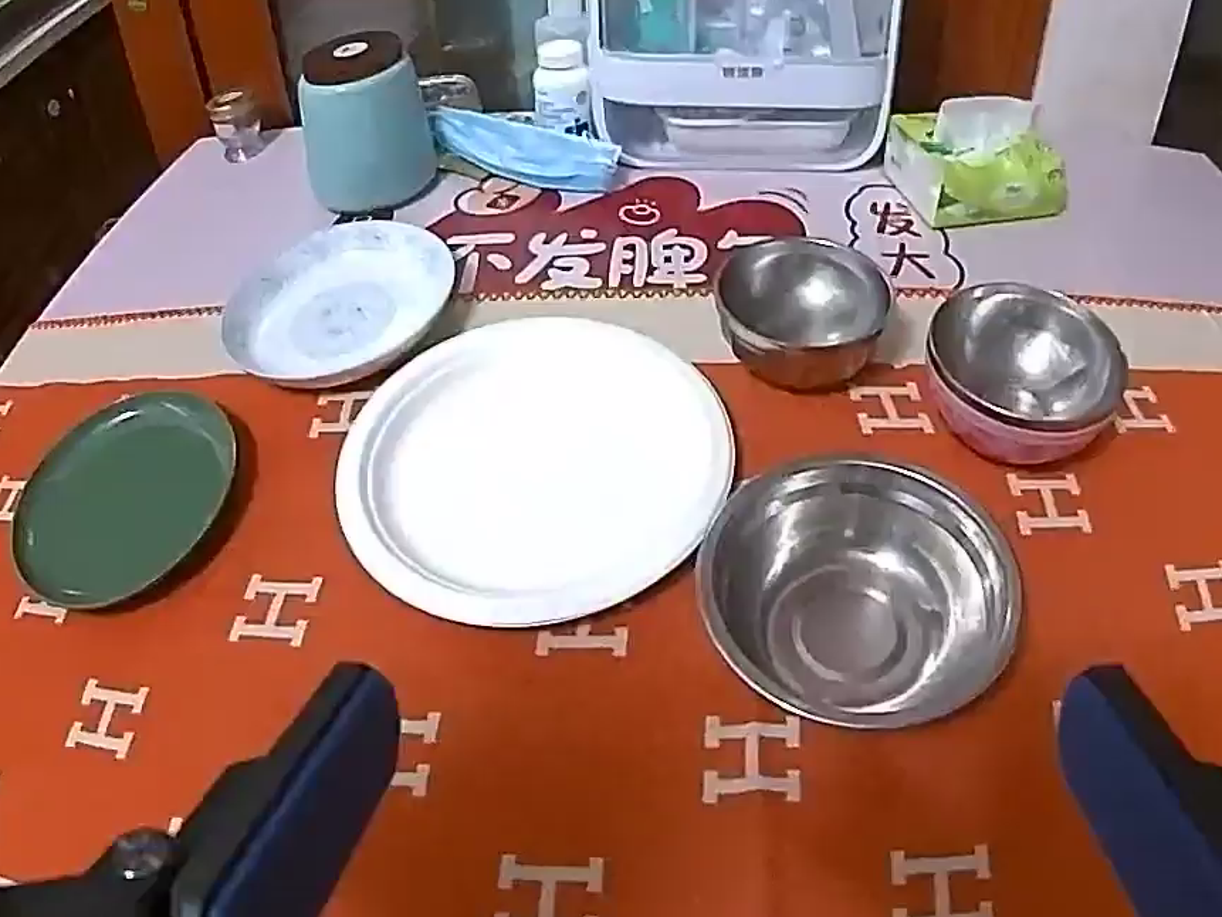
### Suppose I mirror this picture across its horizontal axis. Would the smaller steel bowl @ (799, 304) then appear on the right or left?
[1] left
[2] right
2

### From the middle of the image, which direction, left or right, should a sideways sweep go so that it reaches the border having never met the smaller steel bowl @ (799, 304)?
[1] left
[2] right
1

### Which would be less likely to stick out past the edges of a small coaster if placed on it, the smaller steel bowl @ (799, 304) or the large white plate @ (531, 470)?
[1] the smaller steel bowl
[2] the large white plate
1

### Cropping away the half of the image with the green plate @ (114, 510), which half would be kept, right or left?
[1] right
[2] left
1

